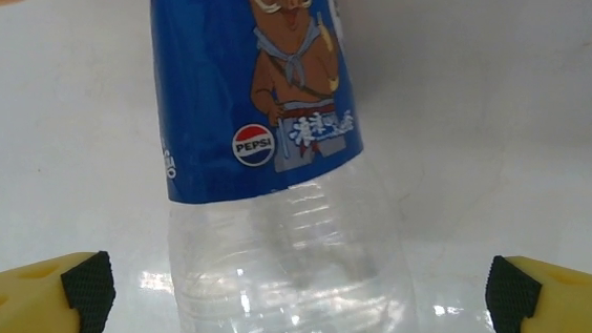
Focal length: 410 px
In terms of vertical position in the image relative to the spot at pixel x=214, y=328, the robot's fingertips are further up.
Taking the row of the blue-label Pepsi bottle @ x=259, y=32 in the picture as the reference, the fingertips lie below it.
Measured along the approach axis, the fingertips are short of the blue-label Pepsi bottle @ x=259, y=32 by 8 millimeters.
